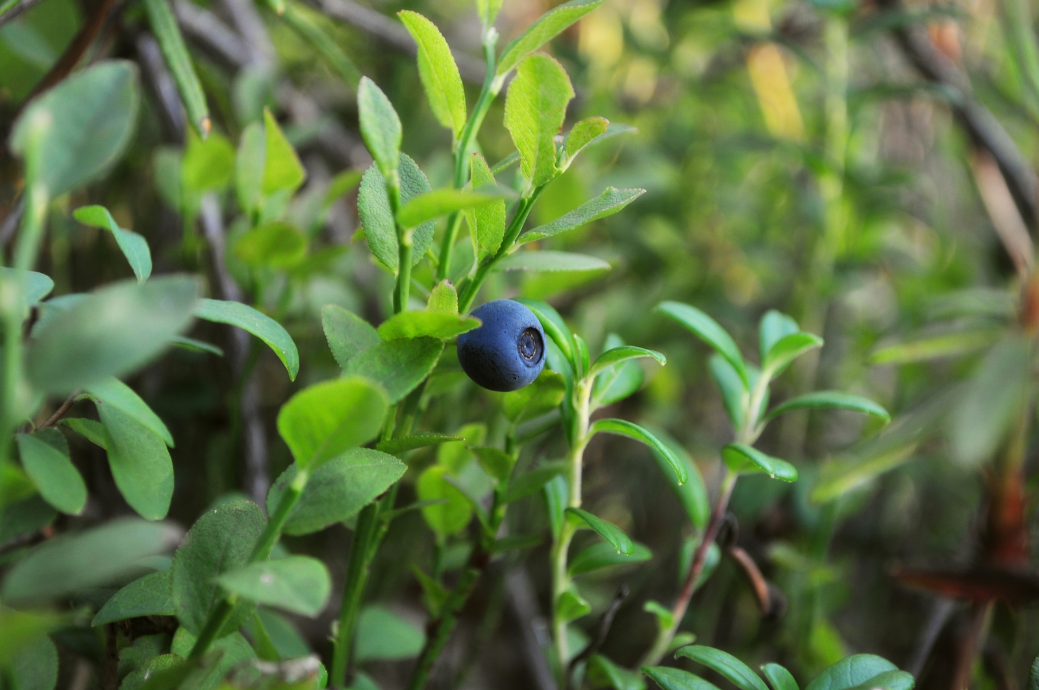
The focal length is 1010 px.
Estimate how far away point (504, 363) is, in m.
0.09
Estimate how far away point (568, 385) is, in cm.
10.1
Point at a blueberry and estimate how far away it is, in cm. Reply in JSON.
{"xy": [503, 346], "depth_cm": 9.1}
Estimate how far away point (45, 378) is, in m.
0.07
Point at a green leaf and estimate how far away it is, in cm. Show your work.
Location: (109, 334)
Edge pixels: (26, 373), (197, 288)
Size in pixels = √((197 − 26)² + (373 − 288)²) = 191 px
Actual size ≈ 1.2 cm
Depth = focal length × actual size ÷ size in pixels = 1010 × 1.2 ÷ 191 = 6.3 cm
